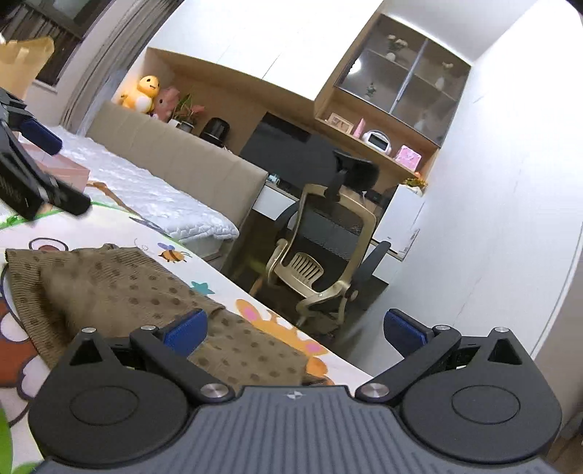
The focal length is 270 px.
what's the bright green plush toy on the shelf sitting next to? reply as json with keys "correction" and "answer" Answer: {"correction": "the plush toy on the shelf is yellow, not bright green", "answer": "it's next to a pinkish toy"}
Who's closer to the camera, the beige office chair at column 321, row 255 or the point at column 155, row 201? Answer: The point at column 155, row 201
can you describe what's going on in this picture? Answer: a black gripper with blue tips is over a brown piece of clothing spread on a colorful printed cloth. behind it there's a bed with a white quilted cover, a shelf with a few toys, and a desk area with an office chair. the view is tilted, with plain white walls on the right.
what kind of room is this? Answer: it looks like a bedroom with a desk area.
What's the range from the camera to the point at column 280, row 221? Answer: 4.8 feet
